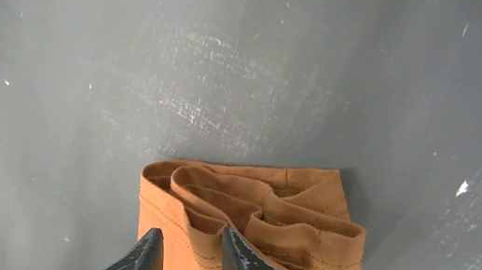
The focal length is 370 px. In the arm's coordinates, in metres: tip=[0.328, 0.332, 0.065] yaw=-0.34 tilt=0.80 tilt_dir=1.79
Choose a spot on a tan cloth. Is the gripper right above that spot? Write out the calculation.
Tan cloth: pixel (291, 211)
Spot straight below the gripper: (211, 223)
Offset right in the image ≈ 0.032 m
Offset up in the image ≈ 0.007 m
Image right, in the arm's axes = (cos(yaw), sin(yaw)) = (cos(-0.34), sin(-0.34)) = (0.943, -0.333)
Image up, in the arm's axes = (-sin(yaw), cos(yaw)) = (0.333, 0.943)
Move = offset right × image right + offset up × image up = 0.032 × (0.943, -0.333) + 0.007 × (0.333, 0.943) = (0.033, -0.004) m
Target = tip + move = (0.328, 0.332) + (0.033, -0.004) = (0.361, 0.328) m
Distance to move = √(0.033² + (-0.004)²) = 0.033 m
Lined up (within 0.02 m)? 0.033 ≥ 0.02, so no
